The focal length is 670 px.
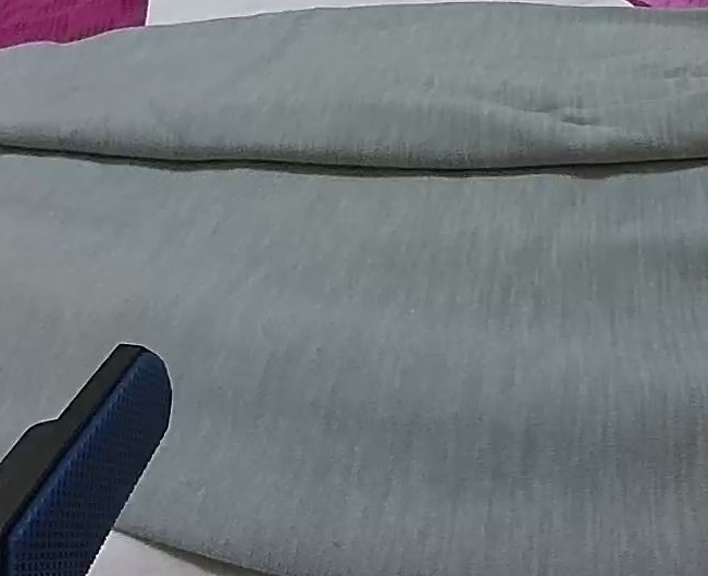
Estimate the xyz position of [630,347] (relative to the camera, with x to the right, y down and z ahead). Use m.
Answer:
(0.074, 0.018, 0.171)

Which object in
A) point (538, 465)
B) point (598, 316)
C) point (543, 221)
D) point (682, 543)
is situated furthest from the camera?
point (543, 221)

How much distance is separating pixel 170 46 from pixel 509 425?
0.30 m

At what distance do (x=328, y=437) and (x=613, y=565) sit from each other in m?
0.08

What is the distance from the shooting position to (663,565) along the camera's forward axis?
5.12 inches

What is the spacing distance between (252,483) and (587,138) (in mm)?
160

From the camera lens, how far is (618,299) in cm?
18.4

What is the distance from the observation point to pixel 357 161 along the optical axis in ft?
0.83

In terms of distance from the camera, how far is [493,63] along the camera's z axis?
0.28 m

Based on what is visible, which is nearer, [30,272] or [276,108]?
[30,272]

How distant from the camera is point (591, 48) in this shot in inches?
11.25

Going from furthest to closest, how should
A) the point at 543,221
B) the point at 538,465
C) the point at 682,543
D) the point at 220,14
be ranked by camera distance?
the point at 220,14 → the point at 543,221 → the point at 538,465 → the point at 682,543

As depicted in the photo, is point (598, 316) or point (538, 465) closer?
point (538, 465)

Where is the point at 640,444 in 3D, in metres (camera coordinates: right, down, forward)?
(0.068, 0.041, 0.150)

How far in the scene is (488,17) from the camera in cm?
32.3

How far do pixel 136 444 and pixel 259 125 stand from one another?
0.645 feet

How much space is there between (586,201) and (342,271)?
3.34 inches

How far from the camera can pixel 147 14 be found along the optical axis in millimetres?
443

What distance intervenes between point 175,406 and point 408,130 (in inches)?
5.34

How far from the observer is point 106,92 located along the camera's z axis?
1.084 ft

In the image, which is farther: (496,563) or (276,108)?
(276,108)

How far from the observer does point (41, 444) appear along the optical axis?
0.275 feet

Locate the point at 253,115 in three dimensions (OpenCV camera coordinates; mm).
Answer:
(-44, -73, 281)
